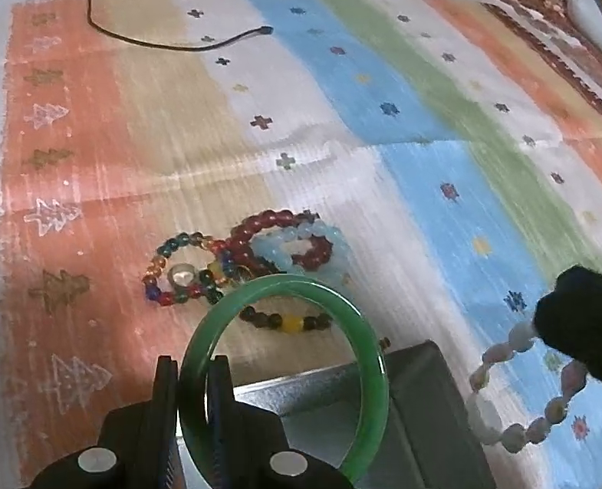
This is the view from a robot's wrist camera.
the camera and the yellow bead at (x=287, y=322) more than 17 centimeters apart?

yes

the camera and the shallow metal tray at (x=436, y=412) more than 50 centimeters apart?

no

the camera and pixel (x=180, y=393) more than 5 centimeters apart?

yes

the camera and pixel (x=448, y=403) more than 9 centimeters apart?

yes

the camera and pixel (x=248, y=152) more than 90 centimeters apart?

no

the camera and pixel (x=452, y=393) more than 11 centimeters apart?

yes

